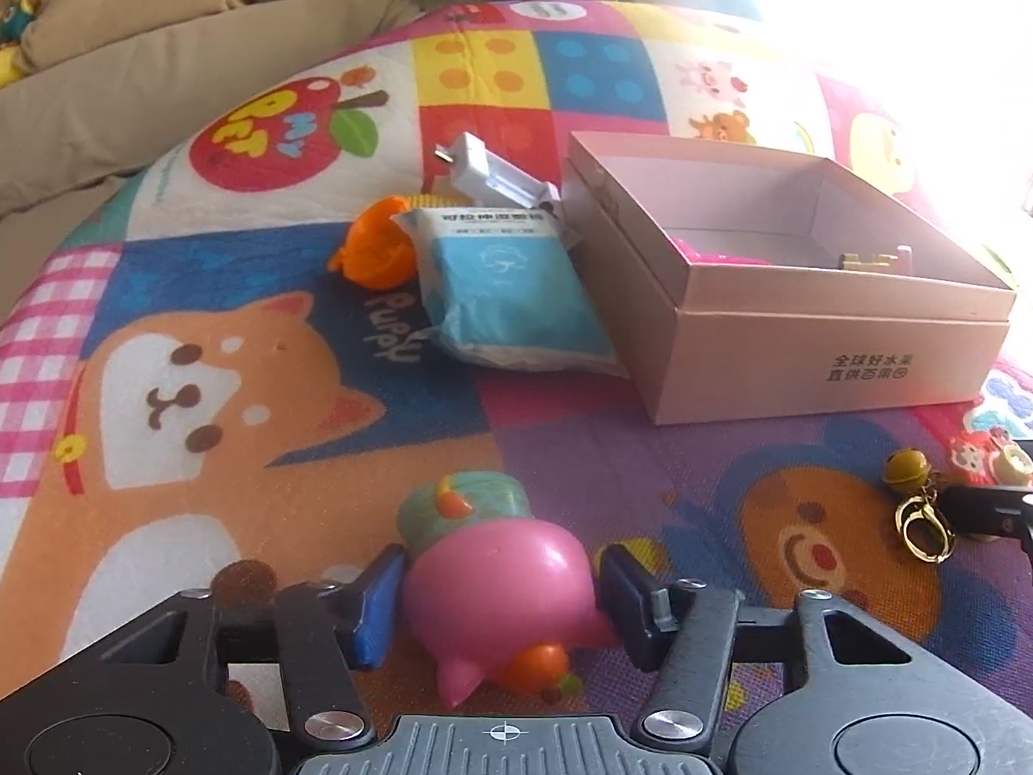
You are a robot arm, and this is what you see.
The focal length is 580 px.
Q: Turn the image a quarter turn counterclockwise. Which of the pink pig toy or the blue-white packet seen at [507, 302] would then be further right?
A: the pink pig toy
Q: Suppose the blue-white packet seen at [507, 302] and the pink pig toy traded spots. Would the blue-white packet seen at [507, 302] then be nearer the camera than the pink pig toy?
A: yes
